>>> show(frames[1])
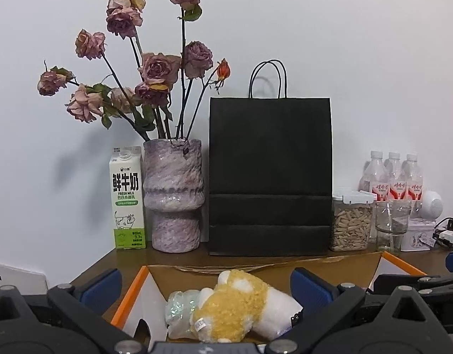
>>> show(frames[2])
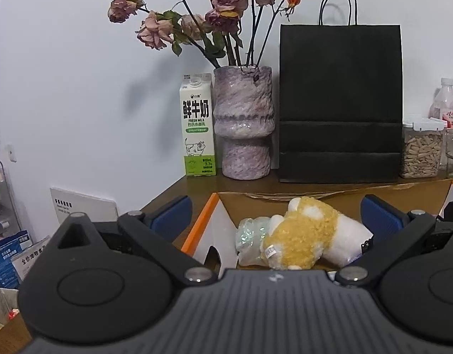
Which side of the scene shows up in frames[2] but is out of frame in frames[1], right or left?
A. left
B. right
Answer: A
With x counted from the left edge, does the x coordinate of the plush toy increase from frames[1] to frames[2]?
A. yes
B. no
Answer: A
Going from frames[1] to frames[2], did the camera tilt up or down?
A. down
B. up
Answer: A
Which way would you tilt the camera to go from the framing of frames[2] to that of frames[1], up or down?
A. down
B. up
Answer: B
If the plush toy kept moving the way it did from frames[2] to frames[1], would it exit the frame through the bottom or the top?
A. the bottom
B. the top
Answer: A
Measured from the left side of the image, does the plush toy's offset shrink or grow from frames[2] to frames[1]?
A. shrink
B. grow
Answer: A
